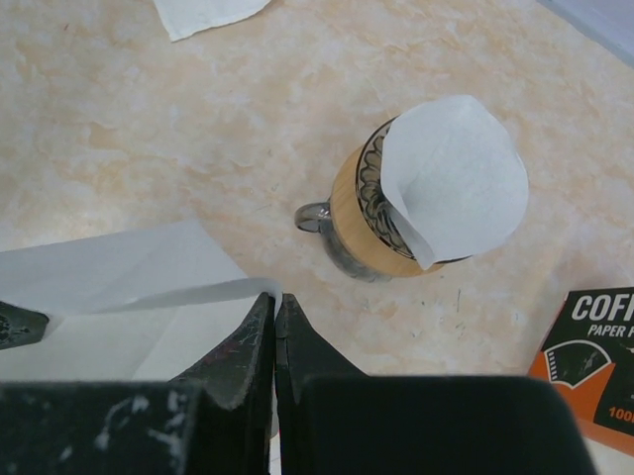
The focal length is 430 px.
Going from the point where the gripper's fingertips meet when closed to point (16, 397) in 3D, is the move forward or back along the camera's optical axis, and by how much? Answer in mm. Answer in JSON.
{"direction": "back", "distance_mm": 117}

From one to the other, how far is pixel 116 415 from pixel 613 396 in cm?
42.7

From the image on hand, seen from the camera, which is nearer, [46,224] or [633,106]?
[46,224]

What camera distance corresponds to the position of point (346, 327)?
439mm

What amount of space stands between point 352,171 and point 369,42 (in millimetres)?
229

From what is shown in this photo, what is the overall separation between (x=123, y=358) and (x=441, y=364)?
1.170 feet

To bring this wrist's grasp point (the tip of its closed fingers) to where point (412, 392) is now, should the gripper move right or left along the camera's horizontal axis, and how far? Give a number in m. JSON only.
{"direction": "right", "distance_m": 0.021}

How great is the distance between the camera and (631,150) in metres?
0.526

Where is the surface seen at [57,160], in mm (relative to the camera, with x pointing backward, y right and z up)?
(-424, -268, 79)

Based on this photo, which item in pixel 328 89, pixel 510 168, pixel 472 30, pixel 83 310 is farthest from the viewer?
pixel 472 30

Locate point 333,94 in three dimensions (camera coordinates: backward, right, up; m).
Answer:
(-0.482, 0.018, 0.160)

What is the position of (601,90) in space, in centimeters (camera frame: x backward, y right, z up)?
(-53.5, 34.3, 17.7)

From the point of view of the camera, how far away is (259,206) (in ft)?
1.468

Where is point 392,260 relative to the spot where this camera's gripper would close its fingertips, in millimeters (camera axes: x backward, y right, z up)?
(-197, 73, 3)

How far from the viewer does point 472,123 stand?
11.87 inches

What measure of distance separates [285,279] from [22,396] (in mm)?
408

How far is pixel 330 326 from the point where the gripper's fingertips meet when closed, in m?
0.298

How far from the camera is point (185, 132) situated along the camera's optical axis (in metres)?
0.450

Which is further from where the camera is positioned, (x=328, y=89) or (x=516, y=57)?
(x=516, y=57)

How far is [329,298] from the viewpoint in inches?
17.39

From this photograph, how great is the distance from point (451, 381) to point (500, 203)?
288 millimetres

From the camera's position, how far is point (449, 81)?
1.661 feet

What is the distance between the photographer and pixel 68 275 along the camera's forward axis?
145 millimetres

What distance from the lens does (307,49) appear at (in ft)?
1.597

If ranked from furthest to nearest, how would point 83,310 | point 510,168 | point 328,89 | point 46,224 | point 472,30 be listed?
point 472,30 > point 328,89 > point 46,224 > point 510,168 > point 83,310

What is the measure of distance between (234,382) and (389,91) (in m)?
0.471

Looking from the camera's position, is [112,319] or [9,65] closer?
[112,319]
